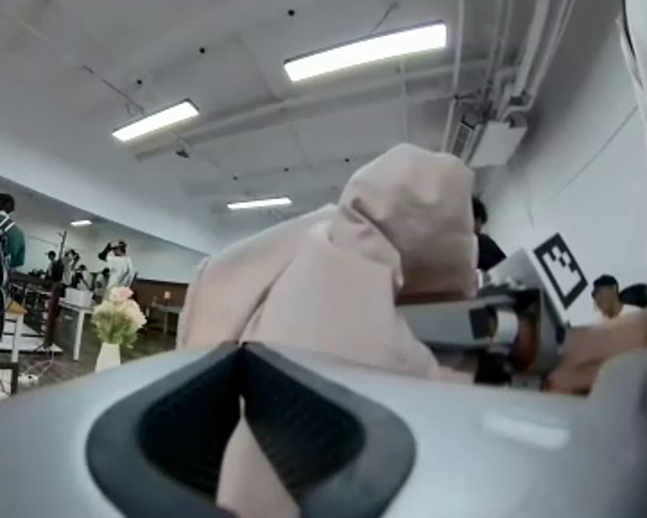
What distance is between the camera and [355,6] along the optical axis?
1973 millimetres

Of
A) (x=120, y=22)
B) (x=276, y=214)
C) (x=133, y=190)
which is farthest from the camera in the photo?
(x=276, y=214)

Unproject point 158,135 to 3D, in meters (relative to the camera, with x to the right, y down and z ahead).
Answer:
(-2.453, -1.887, 3.305)

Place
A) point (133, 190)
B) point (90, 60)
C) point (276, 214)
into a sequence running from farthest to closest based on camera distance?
1. point (276, 214)
2. point (133, 190)
3. point (90, 60)

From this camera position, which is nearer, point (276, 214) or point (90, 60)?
point (90, 60)

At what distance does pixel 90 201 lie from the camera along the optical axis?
2950 mm

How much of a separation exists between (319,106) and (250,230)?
3513mm

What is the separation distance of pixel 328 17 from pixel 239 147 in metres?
2.393

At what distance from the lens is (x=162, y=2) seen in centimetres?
152.4

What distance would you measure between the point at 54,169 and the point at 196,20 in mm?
2801

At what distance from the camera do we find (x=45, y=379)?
65.05 inches

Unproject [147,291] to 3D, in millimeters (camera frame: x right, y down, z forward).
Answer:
(-3606, 822, 4934)

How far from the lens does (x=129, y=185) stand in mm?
3663

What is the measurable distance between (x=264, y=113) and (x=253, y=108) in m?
0.161

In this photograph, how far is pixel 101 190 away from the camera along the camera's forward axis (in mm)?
3115

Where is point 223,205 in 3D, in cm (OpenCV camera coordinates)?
(-222.5, -119.4, 572.3)

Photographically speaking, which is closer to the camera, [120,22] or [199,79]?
[120,22]

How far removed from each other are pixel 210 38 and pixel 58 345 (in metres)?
4.524

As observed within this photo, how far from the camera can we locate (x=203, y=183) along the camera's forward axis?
4.832m

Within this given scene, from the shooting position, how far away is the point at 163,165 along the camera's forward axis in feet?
13.391

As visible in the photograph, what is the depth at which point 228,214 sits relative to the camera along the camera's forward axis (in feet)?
20.176

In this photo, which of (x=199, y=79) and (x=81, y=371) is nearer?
(x=81, y=371)

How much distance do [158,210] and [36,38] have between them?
3497mm
